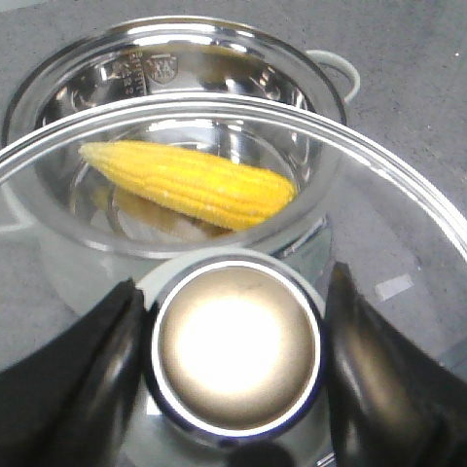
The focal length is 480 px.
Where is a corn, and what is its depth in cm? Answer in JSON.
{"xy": [215, 190], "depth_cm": 33.2}
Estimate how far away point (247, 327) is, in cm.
11.0
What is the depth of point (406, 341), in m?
0.091
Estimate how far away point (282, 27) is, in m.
0.664
